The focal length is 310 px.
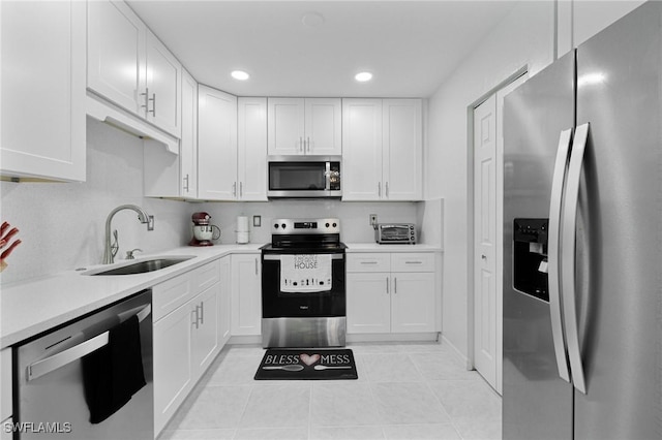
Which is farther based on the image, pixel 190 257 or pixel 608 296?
pixel 190 257

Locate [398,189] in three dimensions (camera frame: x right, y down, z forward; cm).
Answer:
(72, -32, 330)

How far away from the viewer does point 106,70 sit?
159 centimetres

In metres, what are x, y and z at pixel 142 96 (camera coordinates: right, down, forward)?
(-1.17, -0.77, 1.93)

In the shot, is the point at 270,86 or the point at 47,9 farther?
the point at 270,86

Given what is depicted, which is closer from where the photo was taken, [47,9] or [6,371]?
[6,371]

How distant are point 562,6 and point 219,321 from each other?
2.94m

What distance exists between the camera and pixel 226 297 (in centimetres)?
277

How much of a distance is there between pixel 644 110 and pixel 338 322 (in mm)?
2606

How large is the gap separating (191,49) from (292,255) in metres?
1.82

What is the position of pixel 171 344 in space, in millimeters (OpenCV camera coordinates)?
(-875, 683, 1702)

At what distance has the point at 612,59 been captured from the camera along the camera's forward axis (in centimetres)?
77

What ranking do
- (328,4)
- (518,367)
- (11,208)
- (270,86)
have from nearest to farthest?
(518,367), (11,208), (328,4), (270,86)

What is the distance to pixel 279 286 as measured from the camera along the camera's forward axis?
2877 mm

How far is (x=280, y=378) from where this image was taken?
7.62 ft

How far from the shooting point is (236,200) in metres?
3.26

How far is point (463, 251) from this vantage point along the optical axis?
2512mm

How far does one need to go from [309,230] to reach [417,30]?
1969 mm

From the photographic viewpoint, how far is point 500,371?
6.82ft

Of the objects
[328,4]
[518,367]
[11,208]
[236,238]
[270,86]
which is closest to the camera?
[518,367]

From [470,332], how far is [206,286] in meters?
2.06

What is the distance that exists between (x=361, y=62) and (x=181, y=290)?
2.13 metres

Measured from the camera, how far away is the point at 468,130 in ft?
8.05
